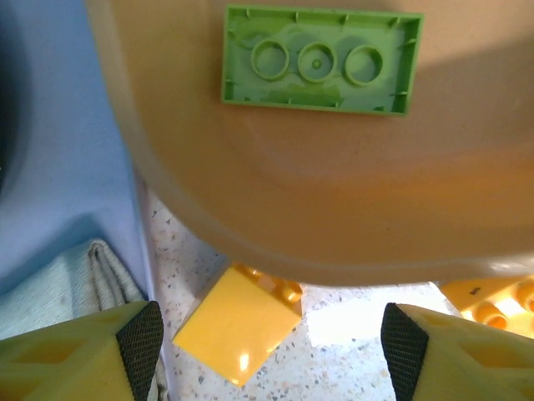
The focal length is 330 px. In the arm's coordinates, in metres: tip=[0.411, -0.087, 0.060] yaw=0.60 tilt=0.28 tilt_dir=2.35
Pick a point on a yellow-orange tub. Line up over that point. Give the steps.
Yellow-orange tub: pixel (334, 192)
Spot straight below the gripper: (274, 289)
Offset right in the image: about 0.022 m
Offset up in the image: about 0.031 m
Image right, in the arm's axes = (cos(yaw), sin(yaw)) = (cos(0.60), sin(0.60)) = (0.825, 0.565)
Image up, in the arm's axes = (-sin(yaw), cos(yaw)) = (-0.565, 0.825)
Move = offset right * image right + offset up * image up = 0.022 * (0.825, 0.565) + 0.031 * (-0.565, 0.825) = (0.001, 0.038) m
Target = tip + move = (0.411, -0.087) + (0.001, 0.038) = (0.412, -0.049) m
Distance to move = sqrt(0.001^2 + 0.038^2) = 0.038 m
Lined up before moving (within 0.02 m)? 0.038 >= 0.02, so no
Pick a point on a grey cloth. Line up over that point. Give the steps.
Grey cloth: pixel (75, 276)
Spot straight below the gripper: (274, 289)
Offset right in the image: about -0.077 m
Offset up in the image: about -0.001 m
Image right, in the arm's axes = (cos(yaw), sin(yaw)) = (cos(0.60), sin(0.60)) = (0.825, 0.565)
Image up, in the arm's axes = (-sin(yaw), cos(yaw)) = (-0.565, 0.825)
Move = offset right * image right + offset up * image up = -0.077 * (0.825, 0.565) + (-0.001) * (-0.565, 0.825) = (-0.063, -0.044) m
Target = tip + move = (0.411, -0.087) + (-0.063, -0.044) = (0.348, -0.131) m
Distance to move = sqrt((-0.063)^2 + (-0.044)^2) = 0.077 m
Lined up before moving (within 0.02 m)? 0.077 >= 0.02, so no
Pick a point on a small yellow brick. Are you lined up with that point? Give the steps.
Small yellow brick: pixel (238, 330)
Spot straight below the gripper: (274, 289)
Offset right in the image: about -0.012 m
Offset up in the image: about -0.016 m
Image right, in the arm's axes = (cos(yaw), sin(yaw)) = (cos(0.60), sin(0.60)) = (0.825, 0.565)
Image up, in the arm's axes = (-sin(yaw), cos(yaw)) = (-0.565, 0.825)
Move = offset right * image right + offset up * image up = -0.012 * (0.825, 0.565) + (-0.016) * (-0.565, 0.825) = (-0.001, -0.020) m
Target = tip + move = (0.411, -0.087) + (-0.001, -0.020) = (0.410, -0.107) m
Distance to move = sqrt((-0.001)^2 + (-0.020)^2) = 0.02002 m
Lined up (within 0.02 m)? 0.02002 >= 0.02, so no
